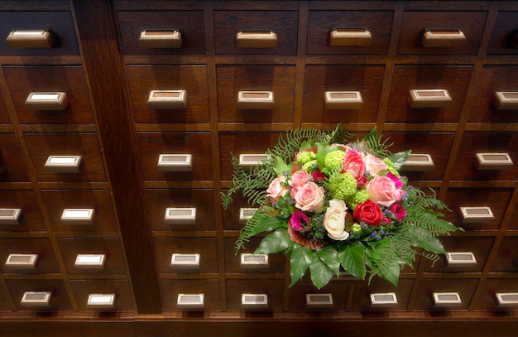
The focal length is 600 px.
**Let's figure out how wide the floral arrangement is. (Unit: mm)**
I'd estimate 444 mm.

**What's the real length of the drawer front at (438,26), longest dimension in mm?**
I'd put the drawer front at (438,26) at 165 mm.

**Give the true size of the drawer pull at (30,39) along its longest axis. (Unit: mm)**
Around 88 mm, longest side.

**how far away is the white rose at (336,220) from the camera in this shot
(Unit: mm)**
Approximately 1100 mm.

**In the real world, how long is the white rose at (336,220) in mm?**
Approximately 76 mm.

